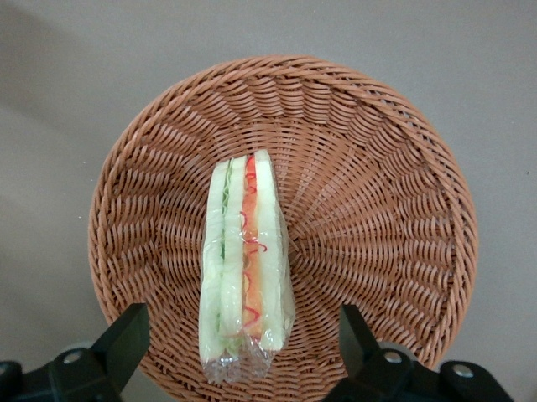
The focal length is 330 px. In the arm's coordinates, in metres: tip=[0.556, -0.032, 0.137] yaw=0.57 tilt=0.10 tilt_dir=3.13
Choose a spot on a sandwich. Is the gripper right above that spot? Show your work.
Sandwich: pixel (244, 260)
Going straight down, the gripper lands at: (253, 291)
Error right in the picture ≈ -0.007 m
Error up in the picture ≈ 0.014 m
Picture right, in the arm's axes = (cos(yaw), sin(yaw)) = (cos(0.57), sin(0.57)) = (0.842, 0.540)
Picture up, in the arm's axes = (-sin(yaw), cos(yaw)) = (-0.540, 0.842)
Move = error right * picture right + error up * picture up = -0.007 * (0.842, 0.540) + 0.014 * (-0.540, 0.842) = (-0.013, 0.008) m
New position = tip + move = (0.556, -0.032) + (-0.013, 0.008) = (0.543, -0.024) m
Distance to move = sqrt((-0.013)^2 + 0.008^2) = 0.015 m
Lined up (within 0.02 m)? 0.015 < 0.02, so yes
